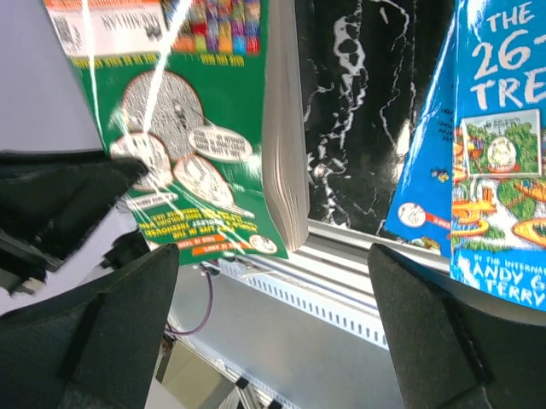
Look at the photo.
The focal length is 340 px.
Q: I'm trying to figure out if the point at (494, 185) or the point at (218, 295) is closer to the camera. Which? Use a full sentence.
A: Of the point at (494, 185) and the point at (218, 295), the one in front from the camera's view is the point at (494, 185).
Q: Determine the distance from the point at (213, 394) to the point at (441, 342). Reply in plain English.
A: Straight-line distance, the point at (213, 394) to the point at (441, 342): 2.686 m.
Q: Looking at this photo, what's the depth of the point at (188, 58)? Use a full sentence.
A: The point at (188, 58) is at a depth of 0.188 m.
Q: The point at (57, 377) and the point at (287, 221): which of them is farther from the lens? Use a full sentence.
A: Between the point at (57, 377) and the point at (287, 221), the greater distance from the camera belongs to the point at (287, 221).
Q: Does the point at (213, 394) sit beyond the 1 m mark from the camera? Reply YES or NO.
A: YES.
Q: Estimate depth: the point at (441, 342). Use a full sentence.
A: In camera coordinates, the point at (441, 342) has a depth of 0.084 m.
